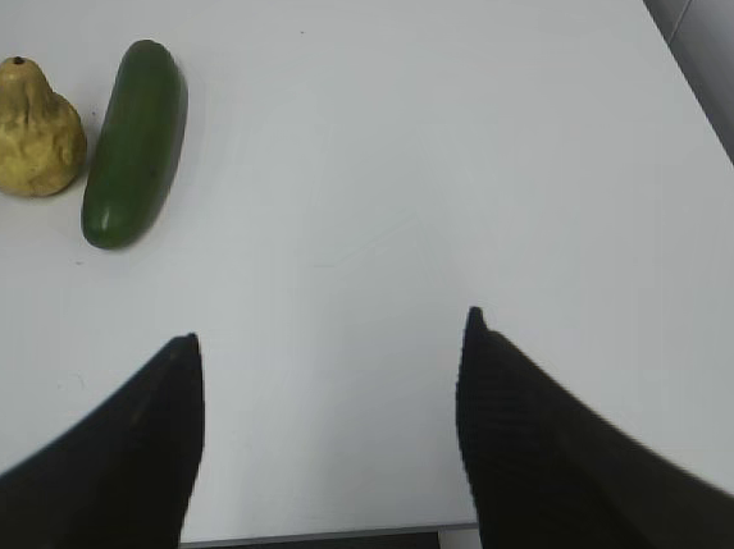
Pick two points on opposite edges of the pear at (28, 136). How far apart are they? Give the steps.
True size: about 7.0 cm
Edge pixels: (0, 189), (54, 91)
Size in pixels = sqrt((54 - 0)^2 + (189 - 91)^2) = 112 px
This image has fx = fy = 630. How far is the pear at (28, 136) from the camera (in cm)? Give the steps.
Distance = focal length * true size / size in pixels = 630 * 7.0 / 112 = 39.4 cm
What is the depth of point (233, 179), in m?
0.429
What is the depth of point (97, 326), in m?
0.369
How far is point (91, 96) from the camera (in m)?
0.479
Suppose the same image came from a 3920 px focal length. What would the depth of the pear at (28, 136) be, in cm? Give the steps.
Distance = focal length * true size / size in pixels = 3920 * 7.0 / 112 = 245.0 cm
